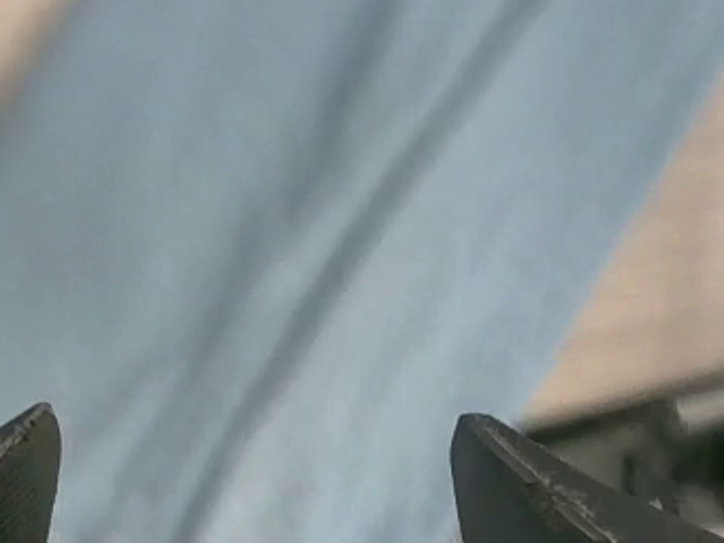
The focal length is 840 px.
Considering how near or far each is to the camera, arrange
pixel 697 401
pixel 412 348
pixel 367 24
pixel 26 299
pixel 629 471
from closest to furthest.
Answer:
pixel 26 299
pixel 367 24
pixel 412 348
pixel 629 471
pixel 697 401

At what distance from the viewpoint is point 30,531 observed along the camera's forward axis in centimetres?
12.6

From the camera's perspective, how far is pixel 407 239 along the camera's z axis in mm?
327

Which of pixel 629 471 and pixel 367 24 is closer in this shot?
pixel 367 24

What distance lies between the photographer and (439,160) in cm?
32.9

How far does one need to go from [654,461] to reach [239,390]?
0.25 m

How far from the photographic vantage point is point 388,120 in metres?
0.31

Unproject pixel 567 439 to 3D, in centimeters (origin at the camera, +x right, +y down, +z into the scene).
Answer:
(9.8, 8.1, 40.9)

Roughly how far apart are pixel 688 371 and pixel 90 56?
1.148 feet

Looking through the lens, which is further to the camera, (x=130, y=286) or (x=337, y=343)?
(x=337, y=343)

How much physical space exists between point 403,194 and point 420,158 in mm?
15

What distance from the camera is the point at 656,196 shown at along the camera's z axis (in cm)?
41.0

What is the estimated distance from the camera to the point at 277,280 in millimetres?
296

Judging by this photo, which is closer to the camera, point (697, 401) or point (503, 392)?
point (503, 392)

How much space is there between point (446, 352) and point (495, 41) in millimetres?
124

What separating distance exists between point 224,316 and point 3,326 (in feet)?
0.24

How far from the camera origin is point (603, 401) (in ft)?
1.38

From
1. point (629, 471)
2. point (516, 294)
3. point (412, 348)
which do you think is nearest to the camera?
point (412, 348)

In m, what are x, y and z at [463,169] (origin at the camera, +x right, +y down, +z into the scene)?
(0.039, -0.039, 0.336)

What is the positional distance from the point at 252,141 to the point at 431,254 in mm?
92

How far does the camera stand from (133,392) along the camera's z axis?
0.893ft

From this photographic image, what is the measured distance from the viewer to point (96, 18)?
0.798 ft

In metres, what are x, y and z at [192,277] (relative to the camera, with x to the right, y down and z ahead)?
(-0.057, 0.002, 0.277)
